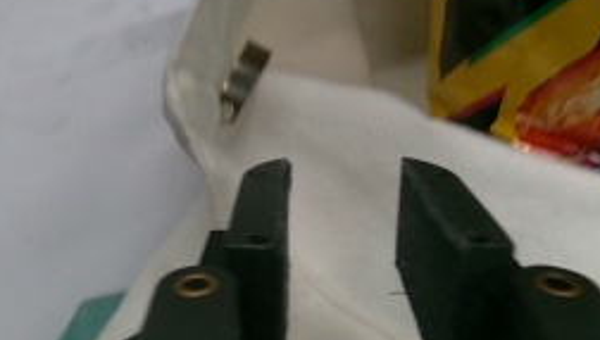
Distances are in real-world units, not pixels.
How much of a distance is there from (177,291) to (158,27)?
0.190m

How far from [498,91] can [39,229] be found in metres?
0.152

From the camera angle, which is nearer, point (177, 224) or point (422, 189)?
point (422, 189)

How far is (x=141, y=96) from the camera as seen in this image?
0.208m

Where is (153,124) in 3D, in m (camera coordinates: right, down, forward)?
(-0.057, -0.018, 0.200)

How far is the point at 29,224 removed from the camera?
0.173 m

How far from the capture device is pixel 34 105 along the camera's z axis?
204 millimetres

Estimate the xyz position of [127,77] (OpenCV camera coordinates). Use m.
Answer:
(-0.072, -0.039, 0.214)

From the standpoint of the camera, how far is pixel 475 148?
0.123m

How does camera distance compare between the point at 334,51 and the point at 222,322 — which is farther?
the point at 334,51

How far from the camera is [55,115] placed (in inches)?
7.94

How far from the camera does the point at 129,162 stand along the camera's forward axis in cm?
18.9

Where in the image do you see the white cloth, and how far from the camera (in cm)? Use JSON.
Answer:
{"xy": [525, 208], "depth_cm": 11.6}

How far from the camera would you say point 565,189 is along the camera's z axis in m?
0.113

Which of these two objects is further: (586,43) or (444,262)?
(586,43)

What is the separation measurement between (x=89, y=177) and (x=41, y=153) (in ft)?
0.075

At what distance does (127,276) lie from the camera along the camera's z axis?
0.533 ft

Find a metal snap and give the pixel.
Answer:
[244, 77]
